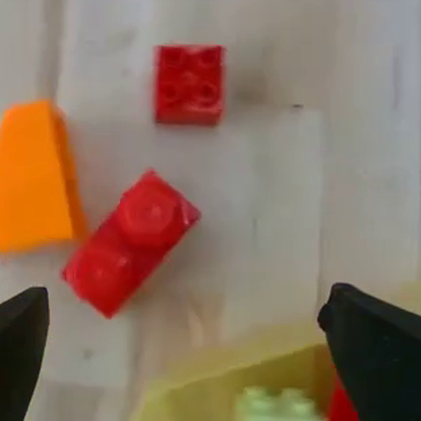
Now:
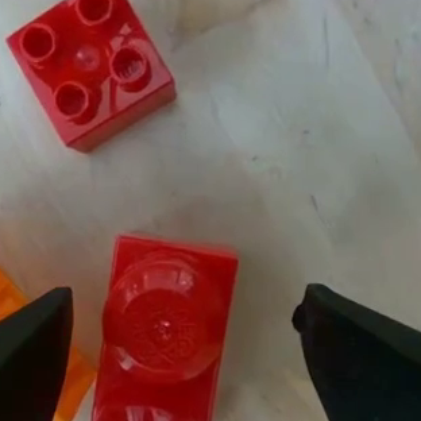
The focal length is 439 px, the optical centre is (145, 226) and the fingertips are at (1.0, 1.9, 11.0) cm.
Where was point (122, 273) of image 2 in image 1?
[141, 185]
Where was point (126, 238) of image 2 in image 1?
[153, 170]
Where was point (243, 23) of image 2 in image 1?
[273, 113]
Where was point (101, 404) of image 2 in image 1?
[94, 239]
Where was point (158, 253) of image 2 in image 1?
[166, 185]
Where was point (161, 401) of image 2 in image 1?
[127, 251]
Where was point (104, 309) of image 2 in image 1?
[125, 193]
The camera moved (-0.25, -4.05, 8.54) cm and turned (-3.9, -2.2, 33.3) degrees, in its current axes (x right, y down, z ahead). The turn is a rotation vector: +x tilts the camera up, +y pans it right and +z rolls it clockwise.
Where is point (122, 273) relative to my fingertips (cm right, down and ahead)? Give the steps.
In image 1: (141, 185)
Lens distortion: small
Without the rotation = (141, 185) rotated by (3.9, 2.2, -33.3) degrees = (126, 161)
Parallax in y = 161 - 273 = -112 px
Pixels from centre = 161 - 226 = -65 px
Depth = (focal length * move down - pixels from centre * move ahead) / parallax = (439 * (-4.05) - (-65) * 8.54) / (-112) = (-1777.95 - (-555.1)) / (-112) = -1222.85 / (-112) = 10.9 cm
Right of the camera = (x - centre x) * depth / focal length = (122 - 145) * 10.9 / 439 = -0.6 cm
Down from the camera = (y - centre y) * depth / focal length = (273 - 226) * 10.9 / 439 = 1.2 cm
Offset = (right, down, depth) - fingertips = (-0.6, 1.2, 10.9) - (1.0, 1.9, 11.0) = (-1.6, -0.7, -0.1) cm
Between the fingers? yes
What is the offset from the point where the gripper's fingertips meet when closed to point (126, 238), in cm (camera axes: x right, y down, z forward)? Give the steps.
In image 1: (153, 170)
Lens distortion: small
Without the rotation = (153, 170) rotated by (3.9, 2.2, -33.3) degrees = (128, 141)
Parallax in y = 141 - 238 = -97 px
Pixels from centre = 141 - 226 = -85 px
Depth = (focal length * move down - pixels from centre * move ahead) / parallax = (439 * (-4.05) - (-85) * 8.54) / (-97) = (-1777.95 - (-725.9)) / (-97) = -1052.05 / (-97) = 10.8 cm
Right of the camera = (x - centre x) * depth / focal length = (126 - 145) * 10.8 / 439 = -0.5 cm
Down from the camera = (y - centre y) * depth / focal length = (238 - 226) * 10.8 / 439 = 0.3 cm
Offset = (right, down, depth) - fingertips = (-0.5, 0.3, 10.8) - (1.0, 1.9, 11.0) = (-1.5, -1.6, -0.2) cm
Between the fingers? maybe
